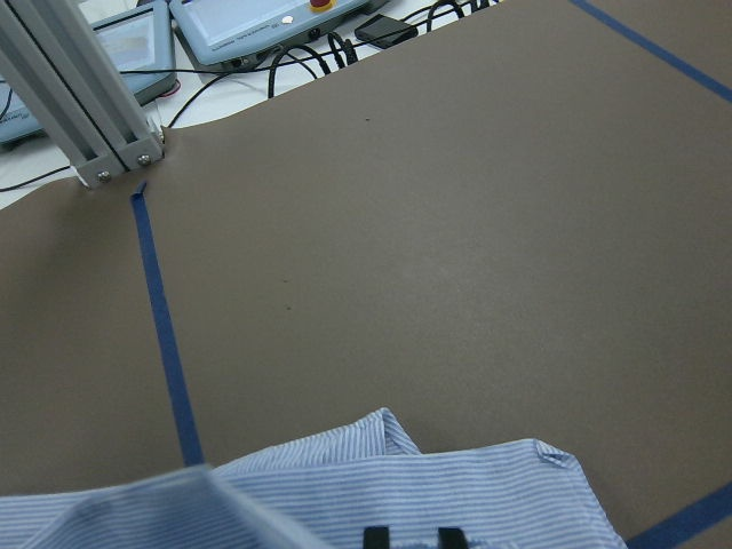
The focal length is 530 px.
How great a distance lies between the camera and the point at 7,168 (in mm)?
656

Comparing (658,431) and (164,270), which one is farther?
(164,270)

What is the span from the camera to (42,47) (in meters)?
0.335

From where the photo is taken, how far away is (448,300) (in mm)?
297

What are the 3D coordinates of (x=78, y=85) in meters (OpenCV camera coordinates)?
(-0.197, -0.128, 0.359)

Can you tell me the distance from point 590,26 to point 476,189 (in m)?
0.202

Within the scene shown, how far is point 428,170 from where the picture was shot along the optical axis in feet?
1.190

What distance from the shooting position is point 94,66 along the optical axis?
35.6 centimetres

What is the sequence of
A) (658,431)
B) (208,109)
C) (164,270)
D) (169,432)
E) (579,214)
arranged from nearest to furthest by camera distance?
(658,431) < (169,432) < (579,214) < (164,270) < (208,109)

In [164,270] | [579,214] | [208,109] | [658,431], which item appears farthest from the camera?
[208,109]

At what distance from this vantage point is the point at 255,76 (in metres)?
0.680

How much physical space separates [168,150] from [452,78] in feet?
0.769

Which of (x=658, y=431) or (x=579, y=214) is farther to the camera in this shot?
(x=579, y=214)

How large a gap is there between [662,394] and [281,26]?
62.6 cm

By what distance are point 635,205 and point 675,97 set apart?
0.353 feet

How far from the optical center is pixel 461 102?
40.1cm

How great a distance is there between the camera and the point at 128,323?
12.98 inches

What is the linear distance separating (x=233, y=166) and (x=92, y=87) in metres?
0.107

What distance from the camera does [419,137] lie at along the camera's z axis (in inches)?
15.18

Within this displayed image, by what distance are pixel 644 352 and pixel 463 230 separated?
4.76 inches

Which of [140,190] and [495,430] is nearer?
[495,430]

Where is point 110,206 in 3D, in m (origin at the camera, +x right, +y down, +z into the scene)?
(-0.195, -0.050, 0.401)

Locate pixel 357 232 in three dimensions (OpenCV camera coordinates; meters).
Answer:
(-0.006, -0.026, 0.340)
